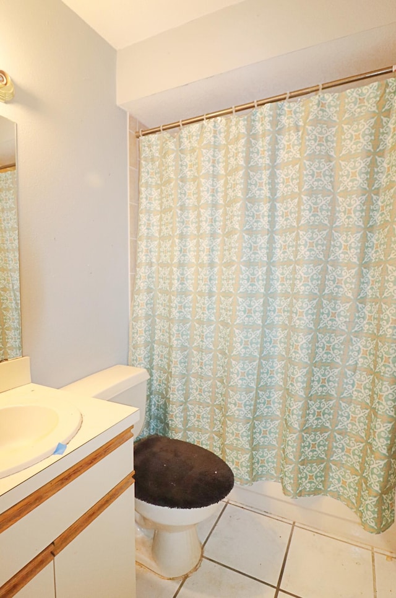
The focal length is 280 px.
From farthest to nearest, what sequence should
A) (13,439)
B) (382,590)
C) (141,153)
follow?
(141,153) > (382,590) > (13,439)

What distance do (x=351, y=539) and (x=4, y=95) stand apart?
7.61 ft

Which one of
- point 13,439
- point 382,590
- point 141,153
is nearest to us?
point 13,439

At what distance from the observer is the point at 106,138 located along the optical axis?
1363 millimetres

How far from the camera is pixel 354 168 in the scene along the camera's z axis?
3.77 feet

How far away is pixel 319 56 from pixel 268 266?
830mm

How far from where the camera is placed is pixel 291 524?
1.43m

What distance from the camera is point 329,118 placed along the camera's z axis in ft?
3.89

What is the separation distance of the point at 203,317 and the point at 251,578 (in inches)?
44.3

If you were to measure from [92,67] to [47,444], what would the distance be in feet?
4.97

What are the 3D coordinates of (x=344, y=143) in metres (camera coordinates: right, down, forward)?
(0.61, -0.64, 1.16)

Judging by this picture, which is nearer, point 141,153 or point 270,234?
point 270,234

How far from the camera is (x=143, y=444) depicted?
1.35 metres

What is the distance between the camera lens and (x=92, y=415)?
0.83m

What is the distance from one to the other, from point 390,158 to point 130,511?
5.11 feet

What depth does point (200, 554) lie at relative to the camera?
4.12ft

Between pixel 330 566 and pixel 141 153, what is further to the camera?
pixel 141 153

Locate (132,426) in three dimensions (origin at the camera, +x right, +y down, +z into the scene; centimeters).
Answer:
(-20, 39, 85)

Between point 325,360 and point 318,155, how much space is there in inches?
35.3

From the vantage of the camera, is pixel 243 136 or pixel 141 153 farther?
pixel 141 153

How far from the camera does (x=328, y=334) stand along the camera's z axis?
4.10 ft

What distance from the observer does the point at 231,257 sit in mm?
1372

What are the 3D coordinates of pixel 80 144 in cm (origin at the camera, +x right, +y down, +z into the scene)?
(-52, -68, 124)
